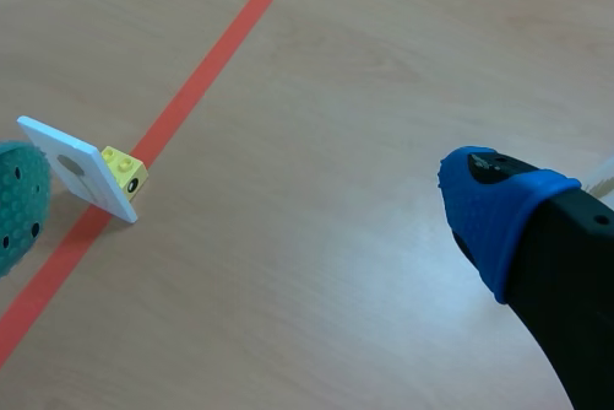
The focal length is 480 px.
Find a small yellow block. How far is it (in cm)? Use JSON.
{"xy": [129, 172], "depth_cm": 34.0}
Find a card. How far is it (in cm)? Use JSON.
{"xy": [77, 161], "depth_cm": 28.5}
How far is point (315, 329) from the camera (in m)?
0.31
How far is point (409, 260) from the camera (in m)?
0.33
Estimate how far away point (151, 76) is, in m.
0.41
